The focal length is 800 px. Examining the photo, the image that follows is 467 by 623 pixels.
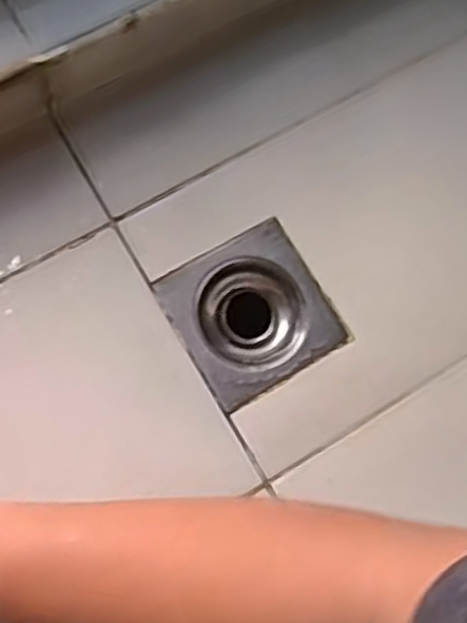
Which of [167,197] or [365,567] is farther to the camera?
[167,197]

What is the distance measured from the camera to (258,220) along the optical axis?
57.3 centimetres

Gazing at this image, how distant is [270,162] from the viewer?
58.4 centimetres

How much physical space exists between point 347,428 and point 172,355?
123mm

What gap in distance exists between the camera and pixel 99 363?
1.745 feet

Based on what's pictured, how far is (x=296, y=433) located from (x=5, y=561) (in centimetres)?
20.8

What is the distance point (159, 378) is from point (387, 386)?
15.1cm

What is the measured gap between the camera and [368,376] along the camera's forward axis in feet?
1.82

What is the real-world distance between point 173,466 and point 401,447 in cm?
14.7

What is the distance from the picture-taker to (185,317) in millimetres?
545

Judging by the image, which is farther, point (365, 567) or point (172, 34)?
point (172, 34)

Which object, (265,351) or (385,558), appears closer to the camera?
(385,558)

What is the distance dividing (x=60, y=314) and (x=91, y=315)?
0.067ft

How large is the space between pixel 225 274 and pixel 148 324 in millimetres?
66

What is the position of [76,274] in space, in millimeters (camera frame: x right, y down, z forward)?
(-107, -25, 542)

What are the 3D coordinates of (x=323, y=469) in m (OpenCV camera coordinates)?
(0.056, 0.099, 0.536)

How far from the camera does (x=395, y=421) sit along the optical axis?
21.60 inches

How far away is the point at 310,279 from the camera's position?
56.3 centimetres

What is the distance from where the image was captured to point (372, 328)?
56.4cm

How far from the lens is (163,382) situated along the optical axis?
1.753ft

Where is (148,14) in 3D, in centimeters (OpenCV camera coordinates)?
(-5.7, -20.0, 52.1)
